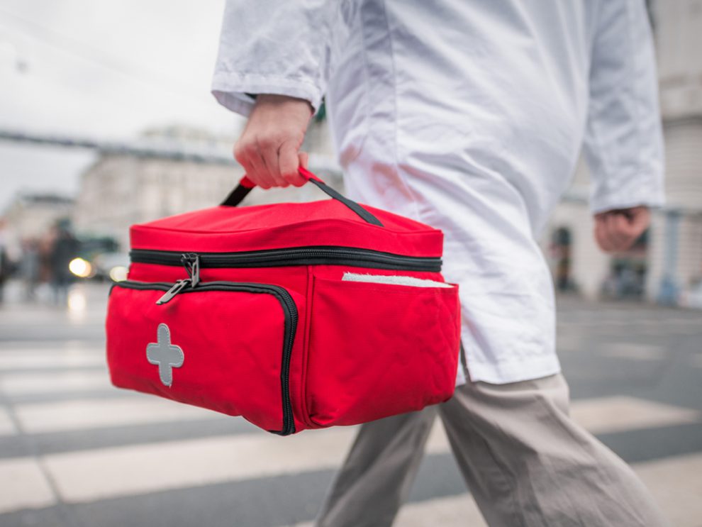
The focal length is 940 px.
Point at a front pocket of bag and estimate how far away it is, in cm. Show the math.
Position in the image: (207, 347)
Edges: (106, 323), (288, 367)
Apparent span = sqrt((288 - 106)^2 + (367 - 323)^2) = 187 px
Real span: about 18.4 cm
Depth = focal length * real span / apparent span = 940 * 18.4 / 187 = 92.5 cm
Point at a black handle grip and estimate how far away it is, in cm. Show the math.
Position in the image: (310, 178)
Edges: (235, 188), (379, 220)
Apparent span = sqrt((379 - 235)^2 + (220 - 188)^2) = 148 px
Real span: about 15.1 cm
Depth = focal length * real span / apparent span = 940 * 15.1 / 148 = 95.9 cm
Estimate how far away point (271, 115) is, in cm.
92.0
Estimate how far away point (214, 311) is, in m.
0.923
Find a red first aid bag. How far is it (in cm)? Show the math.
Position in the image: (288, 313)
Edges: (109, 305), (458, 319)
Apparent span = sqrt((458 - 109)^2 + (319 - 305)^2) = 349 px
Real span: about 33.7 cm
Depth = focal length * real span / apparent span = 940 * 33.7 / 349 = 90.8 cm
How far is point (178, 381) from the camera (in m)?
0.959
